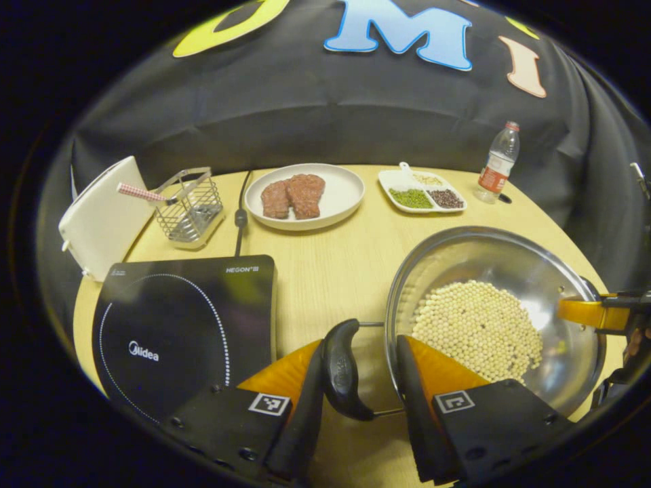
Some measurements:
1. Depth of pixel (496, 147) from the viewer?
Depth: 31.0 centimetres.
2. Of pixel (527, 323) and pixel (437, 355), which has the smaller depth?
Closer: pixel (437, 355)
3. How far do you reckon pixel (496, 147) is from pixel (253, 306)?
Around 53.1 centimetres.
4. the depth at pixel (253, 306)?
It's roughly 17.6 centimetres from the lens.
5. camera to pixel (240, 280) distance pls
Around 19.7 centimetres.
